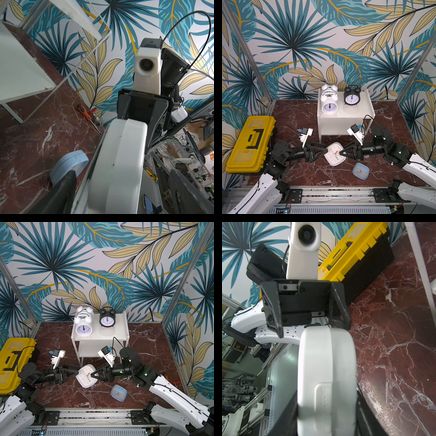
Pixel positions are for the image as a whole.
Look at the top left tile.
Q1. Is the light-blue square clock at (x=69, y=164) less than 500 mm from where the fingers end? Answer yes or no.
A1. yes

